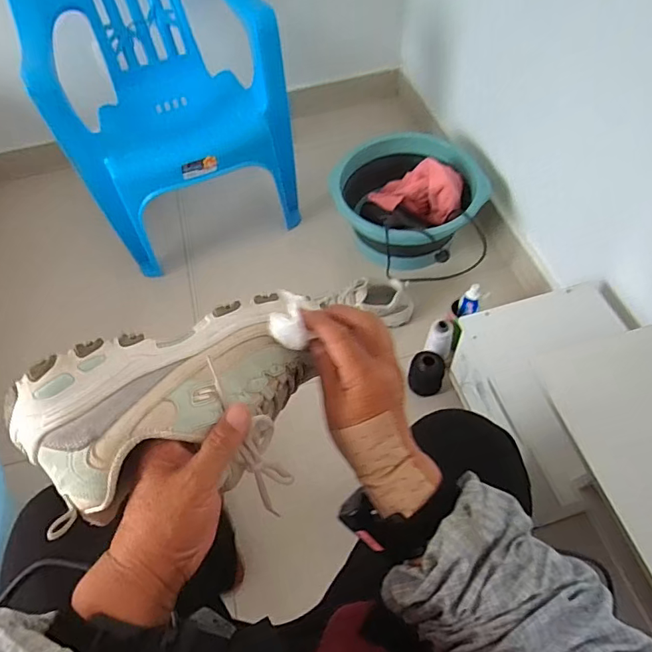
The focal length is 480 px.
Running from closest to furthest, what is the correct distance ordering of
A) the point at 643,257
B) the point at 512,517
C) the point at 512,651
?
the point at 512,651
the point at 512,517
the point at 643,257

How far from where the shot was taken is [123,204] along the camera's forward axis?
1085 millimetres

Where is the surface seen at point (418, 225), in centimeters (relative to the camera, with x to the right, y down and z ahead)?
(23.6, -25.7, 122.8)

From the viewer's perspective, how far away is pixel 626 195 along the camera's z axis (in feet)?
2.717

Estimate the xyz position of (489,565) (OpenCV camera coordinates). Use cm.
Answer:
(10.7, 15.7, 31.5)

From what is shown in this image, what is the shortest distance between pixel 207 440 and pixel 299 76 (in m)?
1.614

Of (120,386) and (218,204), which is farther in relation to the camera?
(218,204)

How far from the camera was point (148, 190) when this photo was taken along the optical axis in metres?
1.077

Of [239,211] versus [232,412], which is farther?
[239,211]

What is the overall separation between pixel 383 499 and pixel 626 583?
482 mm

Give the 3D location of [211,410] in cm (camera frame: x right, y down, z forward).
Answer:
(-7.9, 5.8, 33.2)

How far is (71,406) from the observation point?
31.8 centimetres

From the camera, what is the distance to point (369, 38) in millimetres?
1487

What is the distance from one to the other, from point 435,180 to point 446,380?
47.9cm

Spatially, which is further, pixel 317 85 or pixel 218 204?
pixel 317 85

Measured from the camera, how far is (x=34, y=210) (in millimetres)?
1395

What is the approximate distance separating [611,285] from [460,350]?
0.329m

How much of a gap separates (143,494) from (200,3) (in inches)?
47.39

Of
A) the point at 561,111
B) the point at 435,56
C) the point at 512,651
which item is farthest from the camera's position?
the point at 435,56

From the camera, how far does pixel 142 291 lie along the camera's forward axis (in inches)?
48.64

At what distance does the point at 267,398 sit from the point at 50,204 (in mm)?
1342

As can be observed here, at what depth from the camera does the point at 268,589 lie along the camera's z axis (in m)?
0.873

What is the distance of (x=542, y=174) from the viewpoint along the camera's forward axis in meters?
1.078
